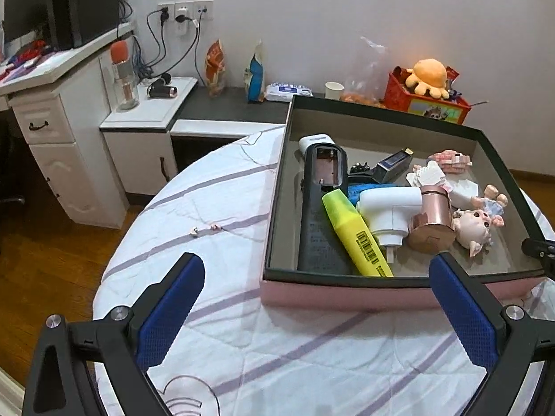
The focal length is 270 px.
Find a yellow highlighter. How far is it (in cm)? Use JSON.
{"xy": [356, 235], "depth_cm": 21.3}
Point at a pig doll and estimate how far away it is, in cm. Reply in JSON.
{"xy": [476, 224], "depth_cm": 23.8}
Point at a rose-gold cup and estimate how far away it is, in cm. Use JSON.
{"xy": [432, 221], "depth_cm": 22.6}
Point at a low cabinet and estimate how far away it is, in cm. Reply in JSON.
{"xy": [152, 115], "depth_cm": 82.7}
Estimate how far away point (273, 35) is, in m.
0.982
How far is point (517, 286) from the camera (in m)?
0.188
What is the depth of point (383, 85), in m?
1.125
